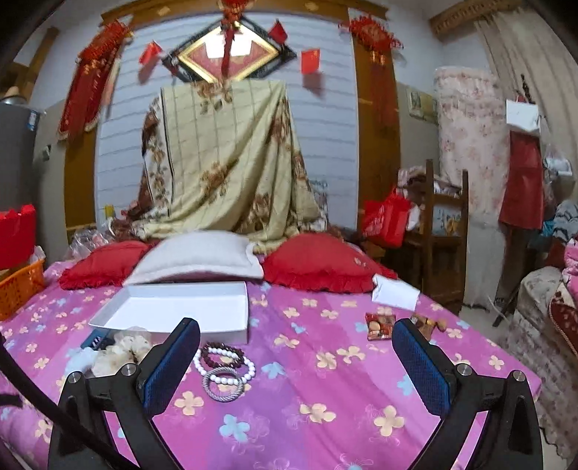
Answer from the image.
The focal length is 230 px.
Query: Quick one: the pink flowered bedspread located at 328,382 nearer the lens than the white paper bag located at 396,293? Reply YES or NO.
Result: YES
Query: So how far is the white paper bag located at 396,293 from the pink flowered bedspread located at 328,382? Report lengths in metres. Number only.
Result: 0.329
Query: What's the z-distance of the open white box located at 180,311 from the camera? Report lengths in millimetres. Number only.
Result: 450
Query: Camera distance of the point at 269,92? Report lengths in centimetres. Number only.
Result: 109.2
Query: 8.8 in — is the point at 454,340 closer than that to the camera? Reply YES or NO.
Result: NO
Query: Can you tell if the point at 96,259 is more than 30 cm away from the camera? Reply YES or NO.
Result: YES
